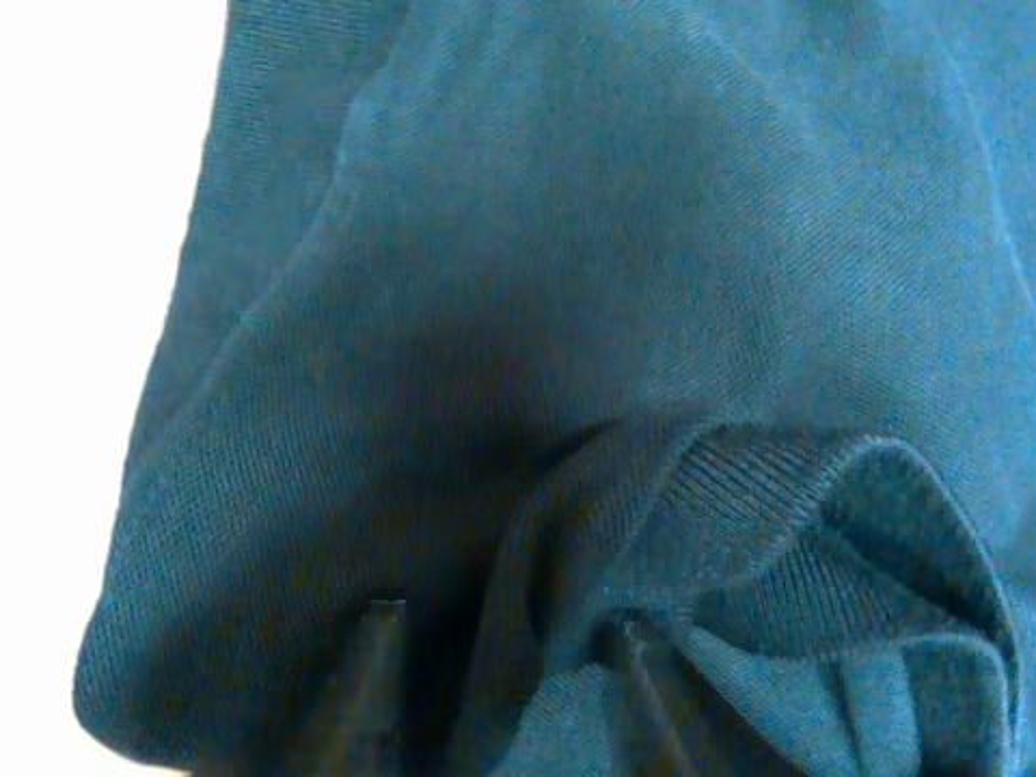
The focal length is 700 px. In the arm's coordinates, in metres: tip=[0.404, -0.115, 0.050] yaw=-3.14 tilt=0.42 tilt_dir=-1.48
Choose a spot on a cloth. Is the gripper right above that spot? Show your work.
Cloth: pixel (685, 324)
Going straight down, the gripper lands at: (515, 538)
Gap right in the picture ≈ 0.027 m
Gap up in the picture ≈ 0.044 m
Picture right, in the arm's axes = (cos(yaw), sin(yaw)) = (cos(-3.14), sin(-3.14)) = (-1.000, -0.002)
Picture up, in the arm's axes = (-sin(yaw), cos(yaw)) = (0.002, -1.000)
Move = gap right * picture right + gap up * picture up = 0.027 * (-1.000, -0.002) + 0.044 * (0.002, -1.000) = (-0.027, -0.044) m
Target = tip + move = (0.404, -0.115) + (-0.027, -0.044) = (0.377, -0.159) m
Length of the move = sqrt((-0.027)^2 + (-0.044)^2) = 0.052 m
Lined up (within 0.02 m)? 0.052 >= 0.02, so no
